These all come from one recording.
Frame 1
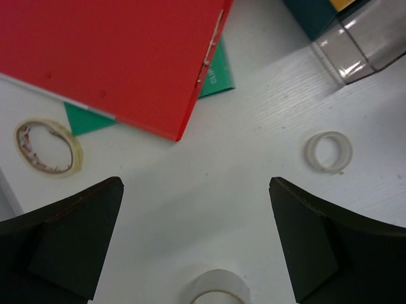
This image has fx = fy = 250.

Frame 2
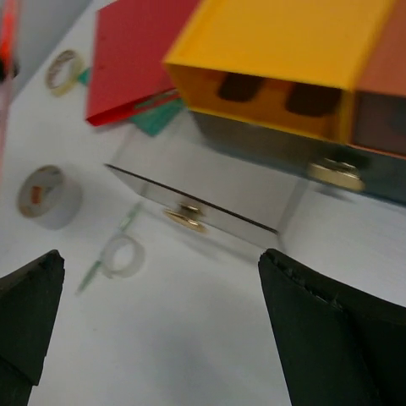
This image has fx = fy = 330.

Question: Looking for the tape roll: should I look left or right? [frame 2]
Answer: left

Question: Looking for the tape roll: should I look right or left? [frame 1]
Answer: left

